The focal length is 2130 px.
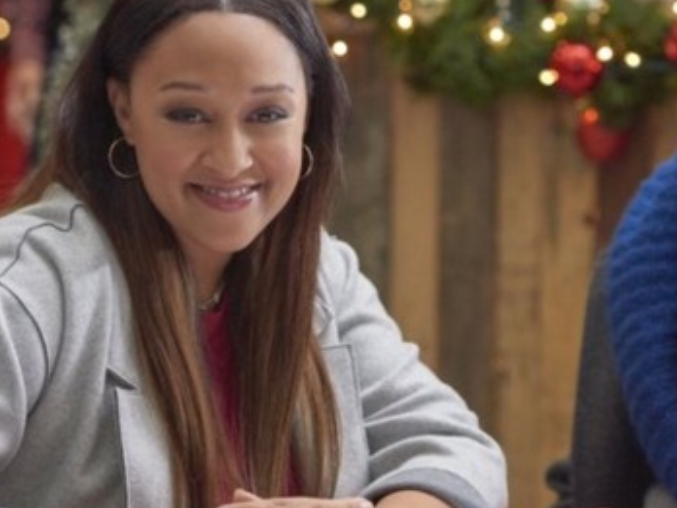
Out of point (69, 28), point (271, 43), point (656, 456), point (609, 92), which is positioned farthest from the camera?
point (69, 28)

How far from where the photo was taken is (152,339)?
192 centimetres

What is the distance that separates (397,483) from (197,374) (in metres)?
0.21

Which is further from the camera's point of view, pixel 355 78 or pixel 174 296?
pixel 355 78

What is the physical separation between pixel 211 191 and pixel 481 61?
1.94 m

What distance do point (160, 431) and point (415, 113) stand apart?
7.17 feet

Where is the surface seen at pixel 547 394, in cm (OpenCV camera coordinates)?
(39, 26, 392)

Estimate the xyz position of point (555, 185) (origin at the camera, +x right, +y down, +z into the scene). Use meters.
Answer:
(0.40, -0.12, 3.87)

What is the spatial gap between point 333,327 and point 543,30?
1746mm

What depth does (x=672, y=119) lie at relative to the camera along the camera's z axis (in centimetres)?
373

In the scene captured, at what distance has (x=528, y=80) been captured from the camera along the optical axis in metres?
3.79

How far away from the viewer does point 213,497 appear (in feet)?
6.28

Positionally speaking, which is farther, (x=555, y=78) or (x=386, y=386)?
(x=555, y=78)

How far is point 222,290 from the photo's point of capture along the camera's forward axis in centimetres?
206

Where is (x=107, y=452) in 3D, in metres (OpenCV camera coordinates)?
(-0.20, 0.18, 1.88)

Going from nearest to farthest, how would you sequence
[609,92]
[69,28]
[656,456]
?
1. [656,456]
2. [609,92]
3. [69,28]

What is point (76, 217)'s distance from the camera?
1.97 meters

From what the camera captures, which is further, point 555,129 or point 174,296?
point 555,129

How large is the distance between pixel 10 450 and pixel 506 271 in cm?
221

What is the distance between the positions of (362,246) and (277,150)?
7.32 ft

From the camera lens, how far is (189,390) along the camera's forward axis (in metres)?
1.91

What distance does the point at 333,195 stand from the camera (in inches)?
83.7

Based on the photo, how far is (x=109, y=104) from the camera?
2.04m
